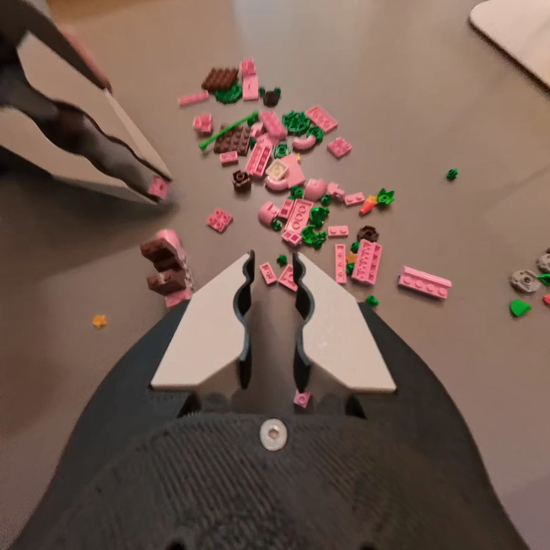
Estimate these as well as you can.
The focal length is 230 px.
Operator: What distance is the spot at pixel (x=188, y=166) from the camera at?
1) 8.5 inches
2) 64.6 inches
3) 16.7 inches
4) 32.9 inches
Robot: 1
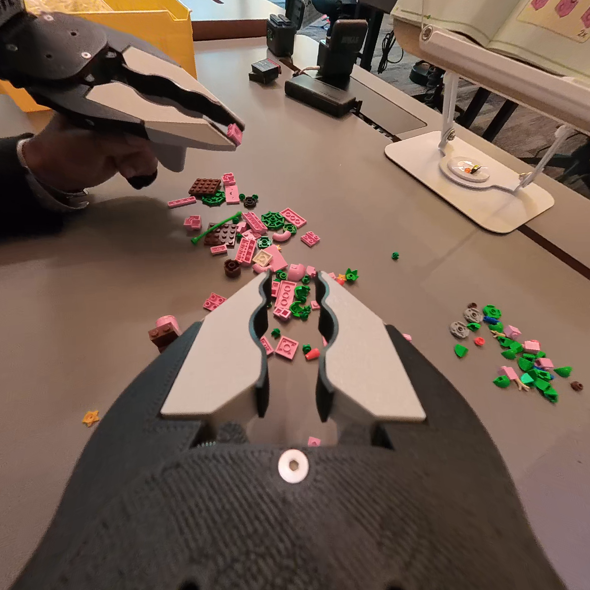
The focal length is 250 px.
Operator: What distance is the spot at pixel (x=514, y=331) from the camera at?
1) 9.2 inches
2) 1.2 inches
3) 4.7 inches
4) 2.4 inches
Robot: 1
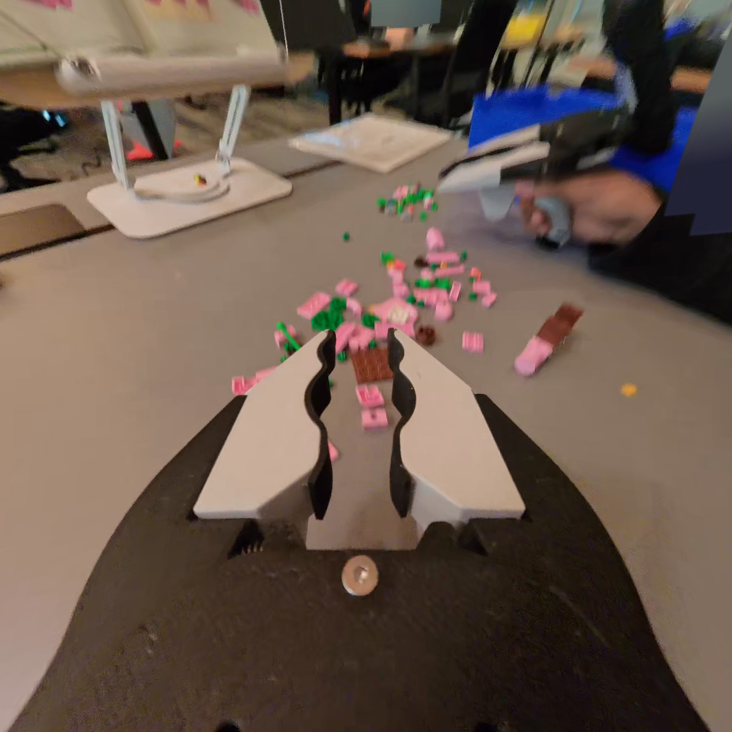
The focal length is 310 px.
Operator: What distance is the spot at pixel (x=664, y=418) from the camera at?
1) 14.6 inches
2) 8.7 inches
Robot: 2
